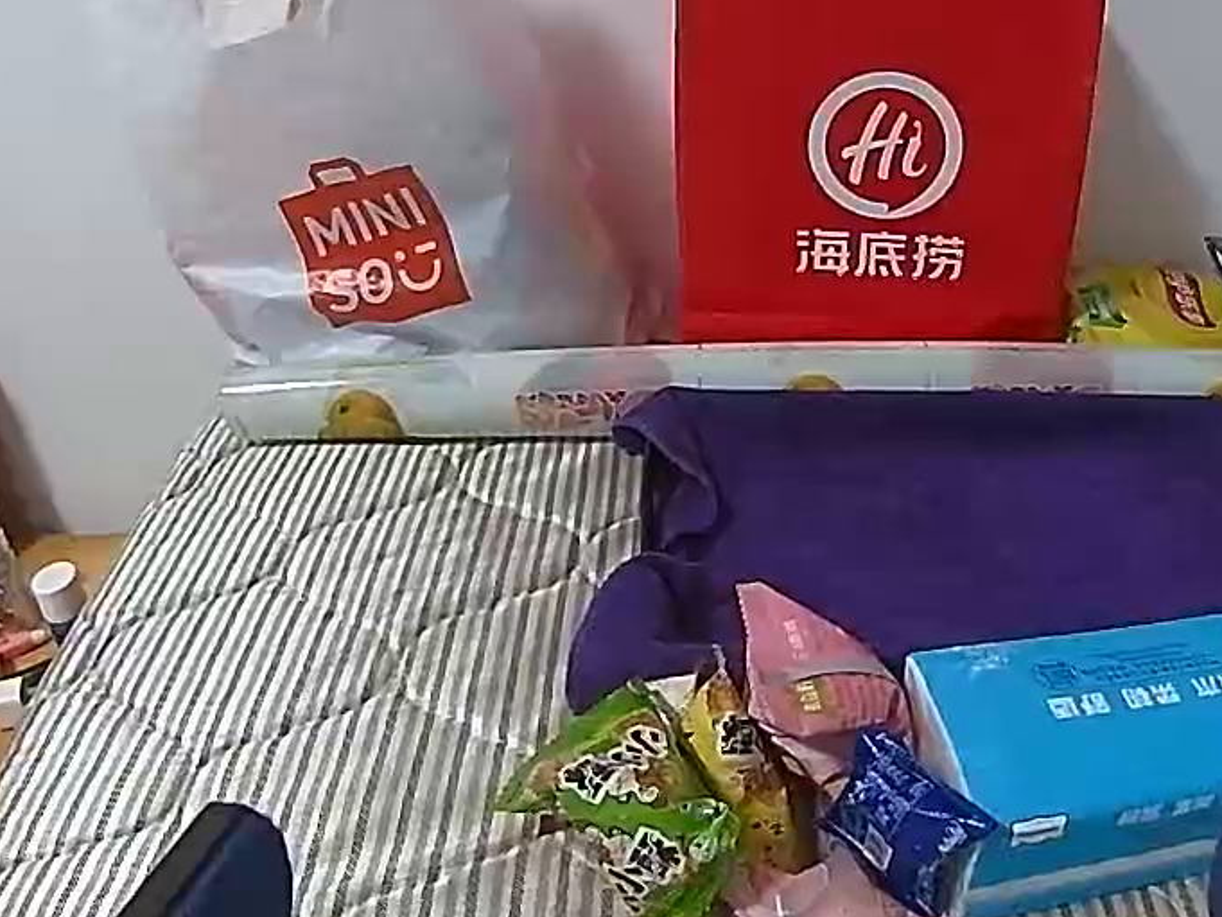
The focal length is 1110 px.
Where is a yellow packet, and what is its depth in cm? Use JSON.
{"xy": [1113, 302], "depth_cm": 67.1}
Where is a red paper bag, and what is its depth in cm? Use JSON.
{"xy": [883, 92], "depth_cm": 55.6}
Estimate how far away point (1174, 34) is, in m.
0.647
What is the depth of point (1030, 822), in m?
0.323
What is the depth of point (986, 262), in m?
0.608
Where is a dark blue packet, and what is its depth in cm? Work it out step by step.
Position in the image: (894, 812)
Edge pixels: (848, 777), (958, 872)
Size in the image = √((958 − 848)² + (872 − 777)²) = 145 px
Actual size ≈ 4.6 cm
Distance = focal length × actual size ÷ size in the image = 1110 × 4.6 ÷ 145 = 35.2 cm
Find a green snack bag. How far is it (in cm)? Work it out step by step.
Position in the image: (614, 779)
Edge pixels: (555, 734), (719, 898)
Size in the image = √((719 − 555)² + (898 − 734)²) = 232 px
Actual size ≈ 7.3 cm
Distance = focal length × actual size ÷ size in the image = 1110 × 7.3 ÷ 232 = 34.9 cm
